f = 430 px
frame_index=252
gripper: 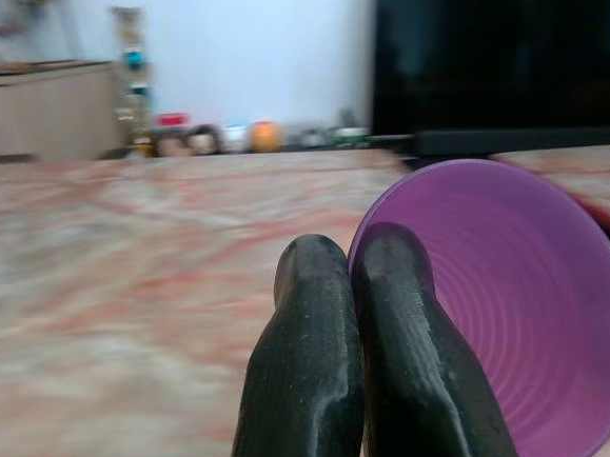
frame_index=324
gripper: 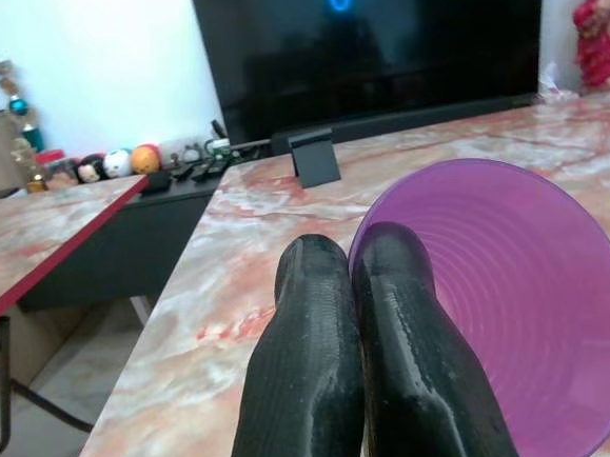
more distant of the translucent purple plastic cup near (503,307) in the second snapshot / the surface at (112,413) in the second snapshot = The surface at (112,413) in the second snapshot
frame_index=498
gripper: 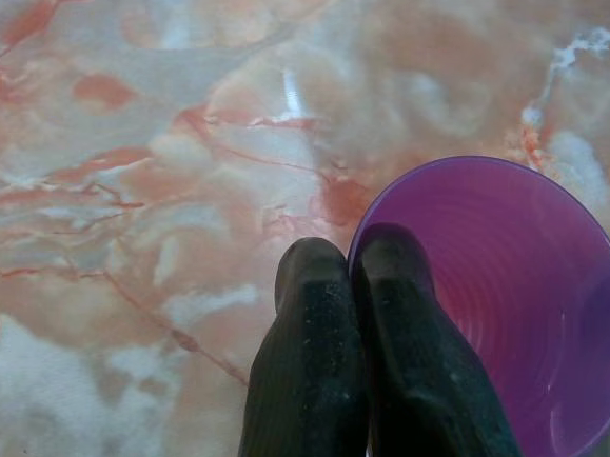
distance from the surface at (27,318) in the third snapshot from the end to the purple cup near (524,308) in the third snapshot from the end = 41.6 centimeters
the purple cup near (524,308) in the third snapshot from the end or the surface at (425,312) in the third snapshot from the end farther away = The purple cup near (524,308) in the third snapshot from the end
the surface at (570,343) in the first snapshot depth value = 11.0 centimeters
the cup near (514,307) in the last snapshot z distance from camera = 13.2 centimeters
